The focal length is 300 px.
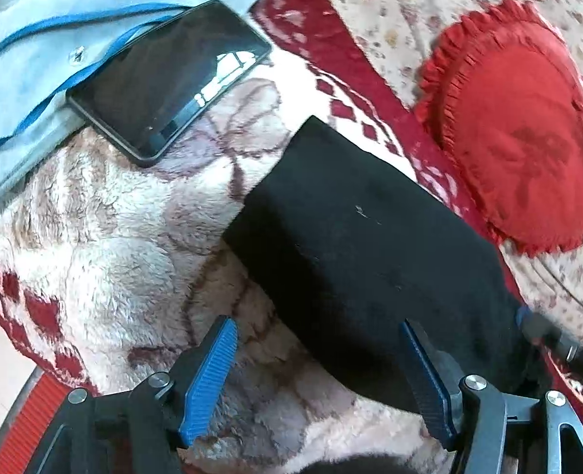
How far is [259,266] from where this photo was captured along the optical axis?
157 mm

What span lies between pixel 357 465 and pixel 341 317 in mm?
111

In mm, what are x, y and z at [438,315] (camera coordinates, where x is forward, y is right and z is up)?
(174, 96, -51)

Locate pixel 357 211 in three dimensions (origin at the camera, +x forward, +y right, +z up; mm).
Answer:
(169, 38, 15)

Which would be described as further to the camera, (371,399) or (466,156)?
(466,156)

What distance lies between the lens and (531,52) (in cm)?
24.5

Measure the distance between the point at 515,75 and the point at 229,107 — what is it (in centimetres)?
37.0

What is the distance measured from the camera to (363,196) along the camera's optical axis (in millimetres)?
177

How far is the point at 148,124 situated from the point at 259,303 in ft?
0.40

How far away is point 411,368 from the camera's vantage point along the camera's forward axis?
9.2 centimetres

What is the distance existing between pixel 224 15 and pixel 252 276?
0.21 metres

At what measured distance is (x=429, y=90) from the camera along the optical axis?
1.271ft

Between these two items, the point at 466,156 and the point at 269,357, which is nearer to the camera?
the point at 269,357

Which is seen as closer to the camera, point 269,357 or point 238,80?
point 269,357

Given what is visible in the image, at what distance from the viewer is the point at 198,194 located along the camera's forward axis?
157mm

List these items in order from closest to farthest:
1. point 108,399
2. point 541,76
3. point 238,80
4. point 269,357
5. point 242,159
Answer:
1. point 108,399
2. point 269,357
3. point 242,159
4. point 238,80
5. point 541,76

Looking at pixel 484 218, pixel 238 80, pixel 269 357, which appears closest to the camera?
pixel 269 357

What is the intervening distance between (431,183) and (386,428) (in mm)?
222

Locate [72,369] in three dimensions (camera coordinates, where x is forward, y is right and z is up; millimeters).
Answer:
(116, -119, -68)

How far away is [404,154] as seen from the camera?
0.901 ft

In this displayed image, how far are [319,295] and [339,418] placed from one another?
8.3 cm

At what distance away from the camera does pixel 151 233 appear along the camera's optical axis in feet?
0.47

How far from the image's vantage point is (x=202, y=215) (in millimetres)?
154
